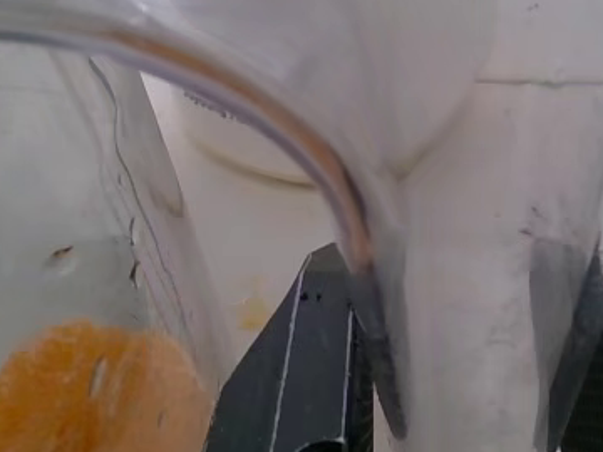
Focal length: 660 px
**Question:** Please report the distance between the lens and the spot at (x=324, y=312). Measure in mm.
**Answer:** It's roughly 71 mm from the lens.

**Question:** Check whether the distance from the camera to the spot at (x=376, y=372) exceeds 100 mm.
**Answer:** no

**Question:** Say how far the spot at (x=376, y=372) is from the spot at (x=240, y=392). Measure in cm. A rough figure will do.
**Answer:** They're about 2 cm apart.

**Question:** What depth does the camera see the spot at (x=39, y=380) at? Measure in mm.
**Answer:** Roughly 120 mm from the viewpoint.

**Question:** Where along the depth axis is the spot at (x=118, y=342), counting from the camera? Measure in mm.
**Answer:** 126 mm or so.

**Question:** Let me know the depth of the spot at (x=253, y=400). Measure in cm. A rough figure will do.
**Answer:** I'd estimate 6 cm.

